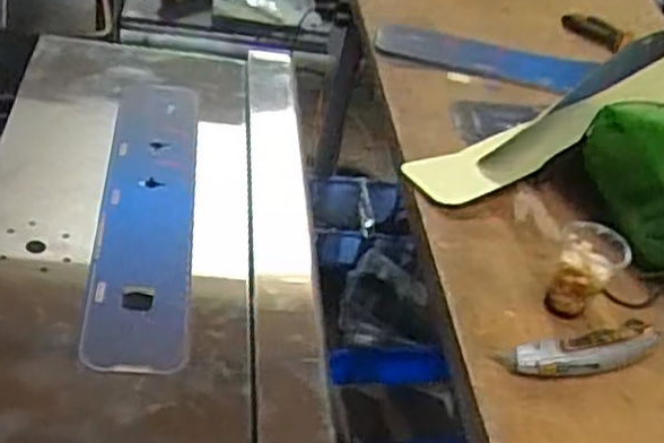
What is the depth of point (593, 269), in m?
0.757
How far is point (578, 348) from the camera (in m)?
0.734
